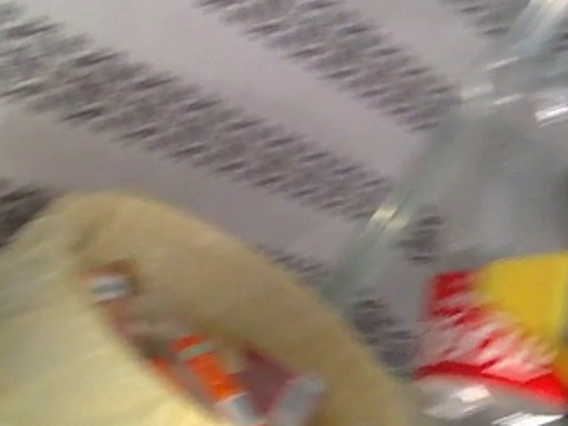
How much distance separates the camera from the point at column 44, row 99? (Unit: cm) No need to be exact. ~56 cm
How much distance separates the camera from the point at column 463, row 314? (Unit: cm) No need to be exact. ~28 cm
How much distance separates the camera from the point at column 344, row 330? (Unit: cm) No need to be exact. ~56 cm
